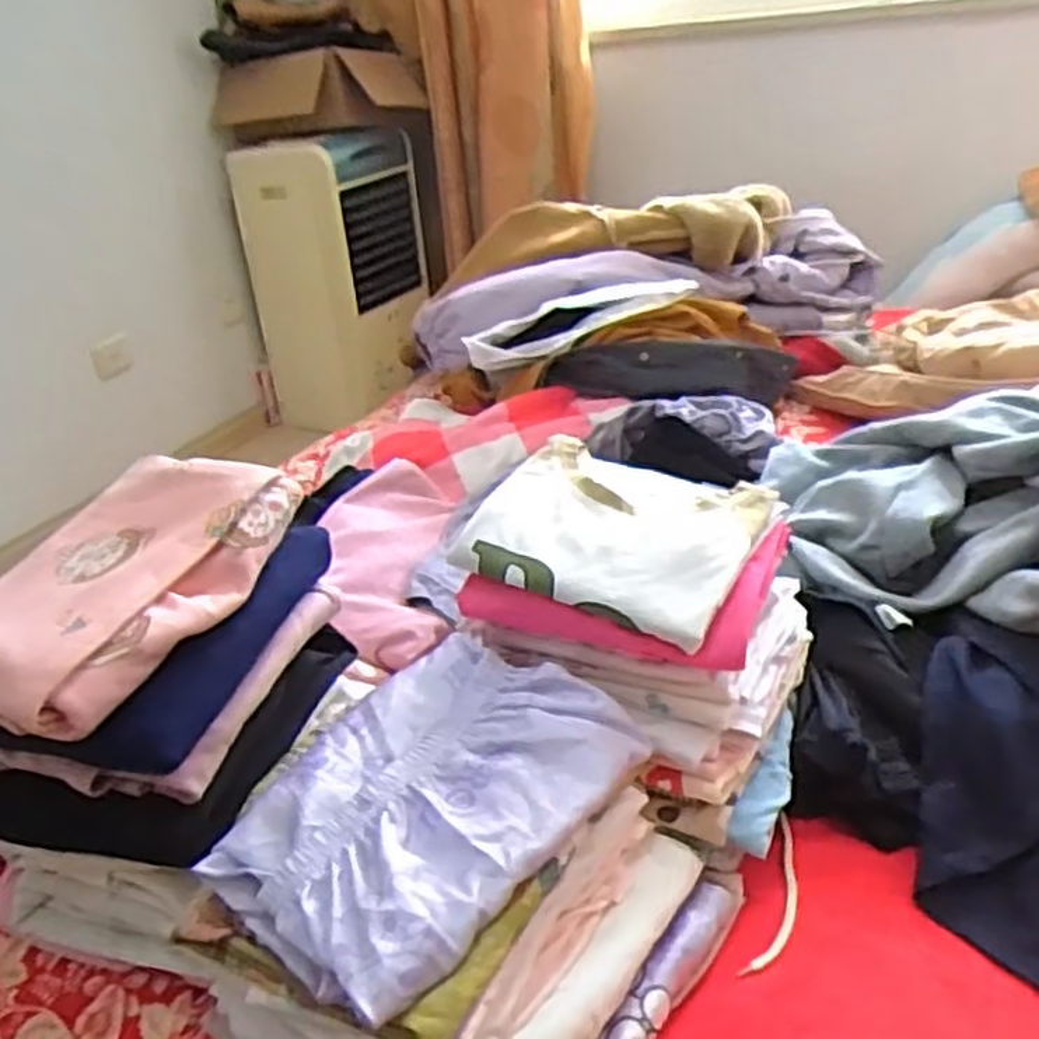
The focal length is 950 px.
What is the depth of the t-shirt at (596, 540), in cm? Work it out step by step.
Edges: (463, 525), (764, 602)
Real span ≈ 24.3 cm
Span in the image = √((764 - 463)² + (602 - 525)²) = 311 px
Distance from the camera = focal length · real span / span in the image = 950 · 24.3 / 311 = 74.2 cm
